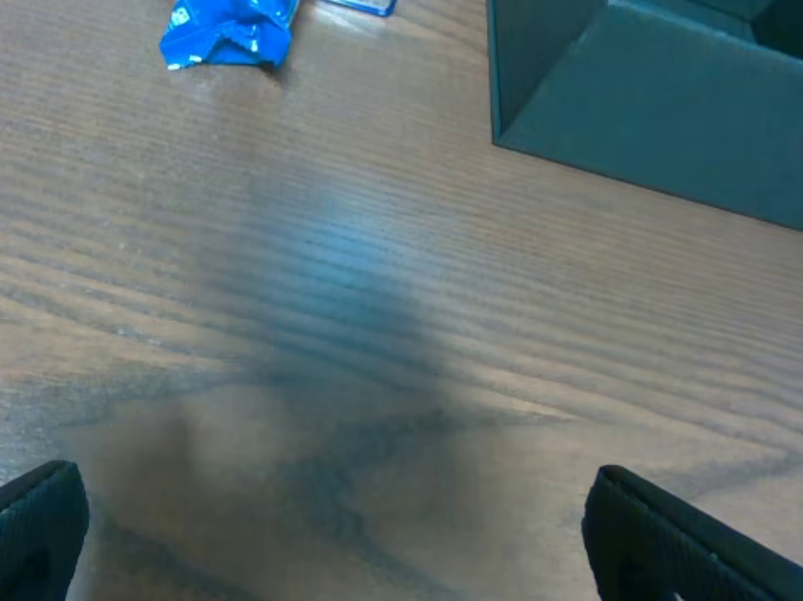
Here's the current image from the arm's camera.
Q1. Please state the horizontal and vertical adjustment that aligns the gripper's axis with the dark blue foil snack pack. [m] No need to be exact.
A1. It needs 0.04 m left and 0.07 m up.

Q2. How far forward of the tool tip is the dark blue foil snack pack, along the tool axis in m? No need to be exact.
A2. 0.19 m or so.

